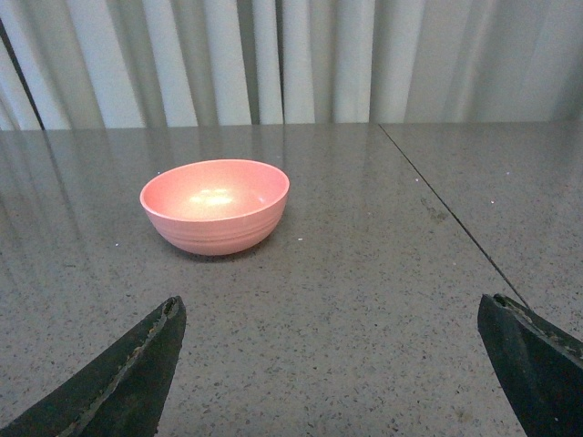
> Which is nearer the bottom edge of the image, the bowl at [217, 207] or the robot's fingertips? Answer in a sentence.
The robot's fingertips are nearer the bottom of the image than the bowl at [217, 207].
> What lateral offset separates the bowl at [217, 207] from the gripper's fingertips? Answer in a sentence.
It comes to 92 mm left.
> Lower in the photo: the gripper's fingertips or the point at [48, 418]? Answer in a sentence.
The point at [48, 418] is lower in the photo.
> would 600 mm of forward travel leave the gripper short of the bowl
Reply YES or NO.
NO
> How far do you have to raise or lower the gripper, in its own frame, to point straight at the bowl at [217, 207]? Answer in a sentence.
The gripper should go 119 mm down.
